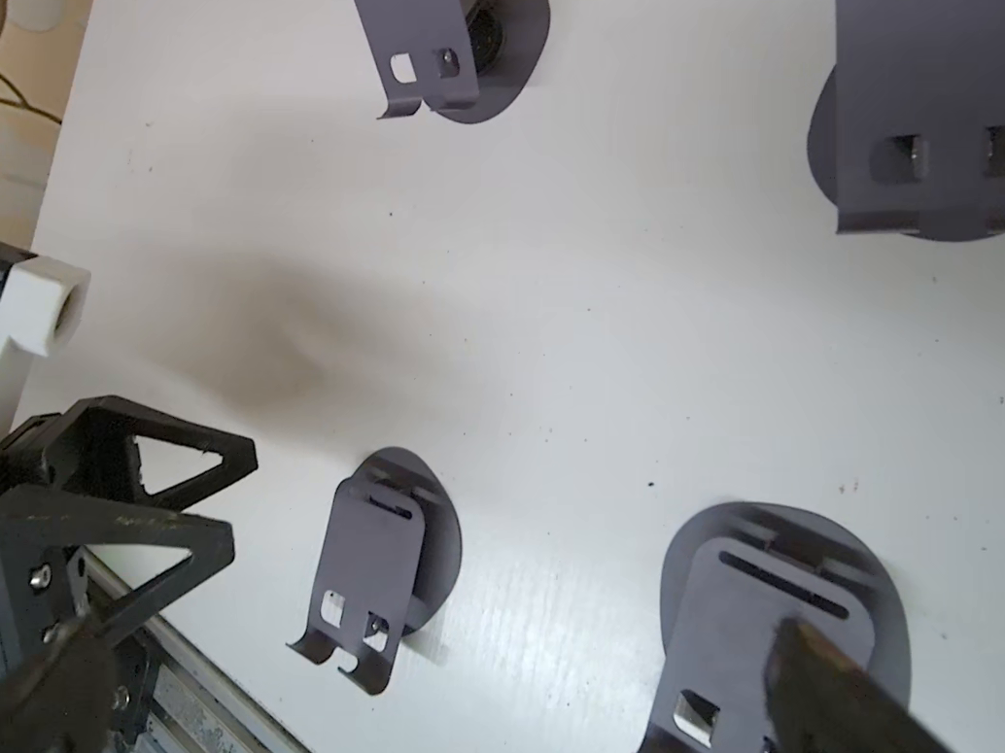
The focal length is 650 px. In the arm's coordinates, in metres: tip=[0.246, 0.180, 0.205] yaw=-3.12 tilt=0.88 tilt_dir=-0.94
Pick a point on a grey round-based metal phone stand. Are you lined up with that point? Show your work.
Grey round-based metal phone stand: at (389, 564)
Going straight down, the gripper lands at: (715, 540)
Gap right in the image ~ -0.153 m
Gap up in the image ~ -0.024 m
Image right, in the arm's axes = (cos(yaw), sin(yaw)) = (cos(-3.12), sin(-3.12)) = (-1.000, -0.022)
Image up, in the arm's axes = (-sin(yaw), cos(yaw)) = (0.022, -1.000)
Move = gap right * image right + gap up * image up = -0.153 * (-1.000, -0.022) + (-0.024) * (0.022, -1.000) = (0.152, 0.027) m
Target = tip + move = (0.246, 0.180) + (0.152, 0.027) = (0.398, 0.207) m
Length of the move = sqrt(0.152**2 + 0.027**2) = 0.154 m
Lined up (within 0.02 m)? 0.154 >= 0.02, so no
